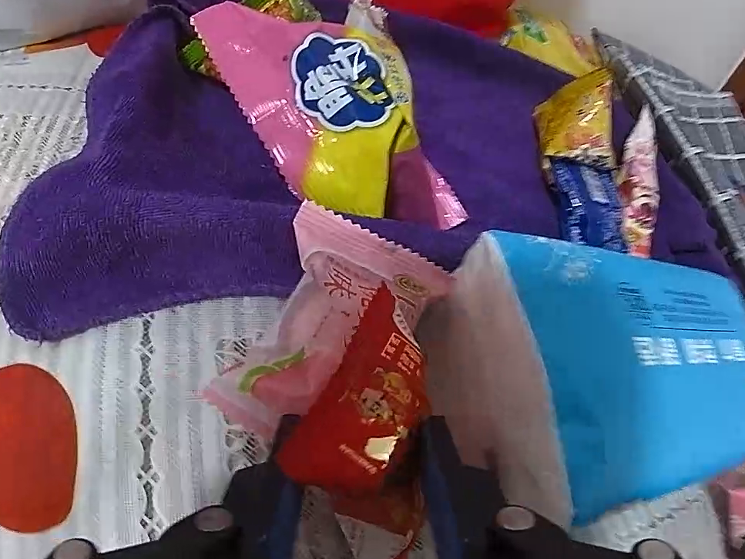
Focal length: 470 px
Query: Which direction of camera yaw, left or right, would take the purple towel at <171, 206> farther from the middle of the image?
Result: right
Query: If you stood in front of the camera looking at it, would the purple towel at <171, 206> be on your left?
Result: no
